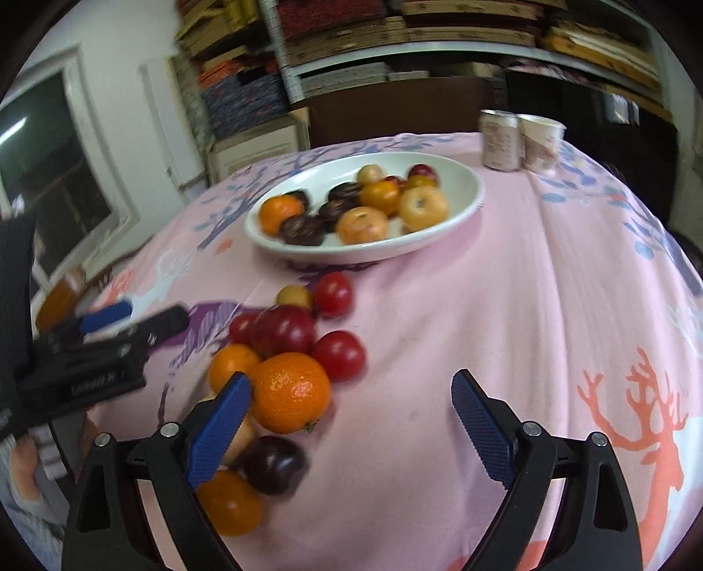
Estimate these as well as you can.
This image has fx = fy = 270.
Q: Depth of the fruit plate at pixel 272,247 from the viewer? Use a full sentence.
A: The distance from the camera to the fruit plate at pixel 272,247 is 20.8 centimetres.
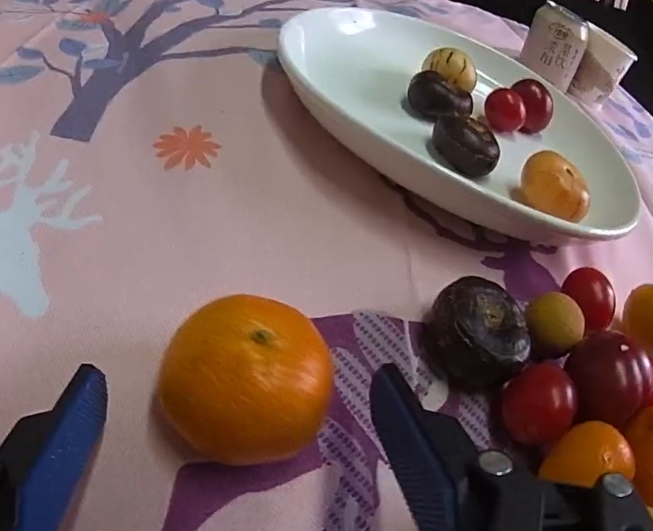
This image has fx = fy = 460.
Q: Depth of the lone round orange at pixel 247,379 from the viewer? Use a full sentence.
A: The distance from the camera to the lone round orange at pixel 247,379 is 10.3 centimetres.
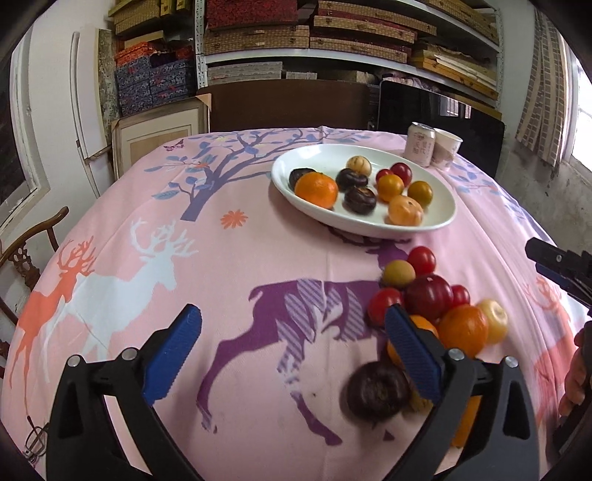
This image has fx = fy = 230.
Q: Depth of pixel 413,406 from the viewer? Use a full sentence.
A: The distance from the camera to pixel 413,406 is 10.5 centimetres.
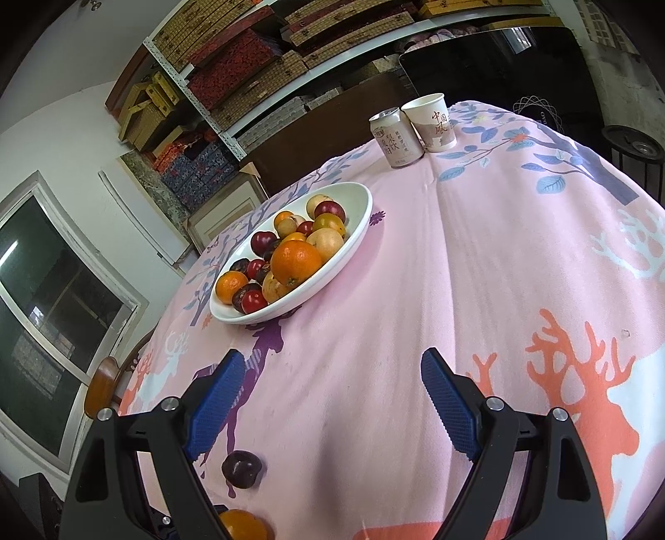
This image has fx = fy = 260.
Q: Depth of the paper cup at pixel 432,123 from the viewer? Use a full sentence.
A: The distance from the camera to the paper cup at pixel 432,123 is 29.8 centimetres.
